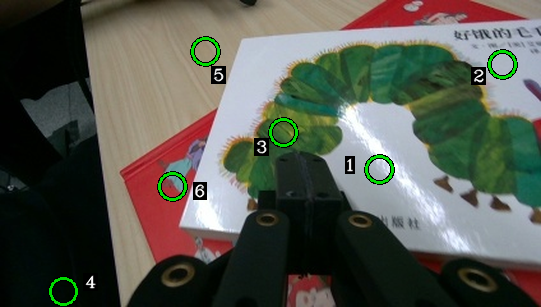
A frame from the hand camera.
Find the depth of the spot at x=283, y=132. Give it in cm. 15.5
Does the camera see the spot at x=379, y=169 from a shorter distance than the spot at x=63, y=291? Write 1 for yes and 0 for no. 1
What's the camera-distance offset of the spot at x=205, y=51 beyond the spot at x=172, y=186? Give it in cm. 8.0
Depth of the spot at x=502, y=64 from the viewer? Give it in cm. 14.7
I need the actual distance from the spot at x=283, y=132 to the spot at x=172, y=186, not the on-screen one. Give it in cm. 6.8
